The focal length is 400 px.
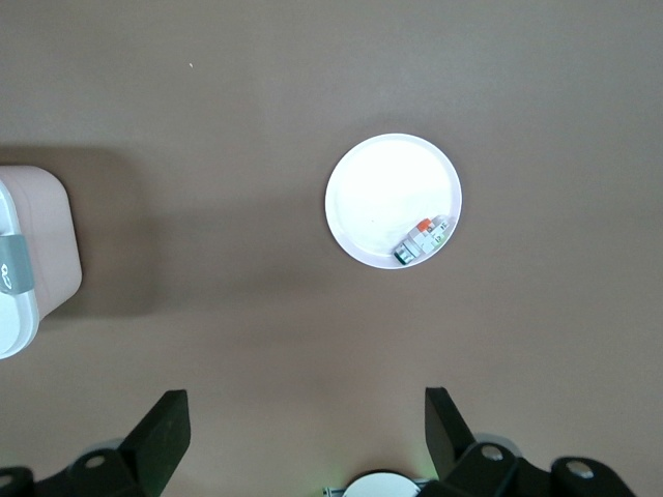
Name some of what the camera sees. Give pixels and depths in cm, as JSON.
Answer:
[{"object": "box", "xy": [26, 269], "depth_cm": 43.5}]

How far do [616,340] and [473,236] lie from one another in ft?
0.939

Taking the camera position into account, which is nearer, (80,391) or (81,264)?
(81,264)

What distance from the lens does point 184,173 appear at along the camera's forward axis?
0.552m

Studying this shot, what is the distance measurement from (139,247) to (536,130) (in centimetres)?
57.7

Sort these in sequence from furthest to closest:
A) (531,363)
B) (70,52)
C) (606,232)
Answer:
(531,363) → (606,232) → (70,52)

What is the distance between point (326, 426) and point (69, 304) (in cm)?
44.7

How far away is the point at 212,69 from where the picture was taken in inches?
20.30

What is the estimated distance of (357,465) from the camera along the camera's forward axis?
0.681 m

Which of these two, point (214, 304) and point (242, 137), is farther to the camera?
point (214, 304)

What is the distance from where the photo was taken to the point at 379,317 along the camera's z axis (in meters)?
0.605

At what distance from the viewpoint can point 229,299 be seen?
23.70 inches

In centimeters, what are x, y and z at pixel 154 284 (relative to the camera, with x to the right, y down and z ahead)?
(-26.8, 5.1, 59.7)

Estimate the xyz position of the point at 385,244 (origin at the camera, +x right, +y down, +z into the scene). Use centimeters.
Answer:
(7.4, -0.7, 57.2)

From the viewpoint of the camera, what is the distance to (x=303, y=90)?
20.50 inches

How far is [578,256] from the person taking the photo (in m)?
0.575

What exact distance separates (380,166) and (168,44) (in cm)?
31.5

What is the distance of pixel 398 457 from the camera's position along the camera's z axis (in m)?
0.675
